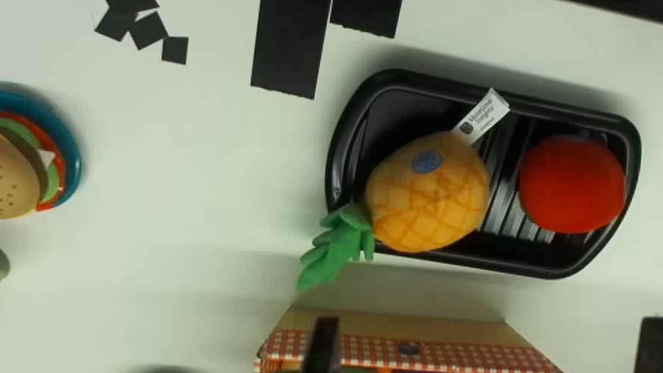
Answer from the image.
The red round plush has a width of 8.0 cm.
Looking at the black tray and the red round plush, the camera sits closer to the red round plush.
Of the pair the pineapple plushy and the box, the one farther out is the box.
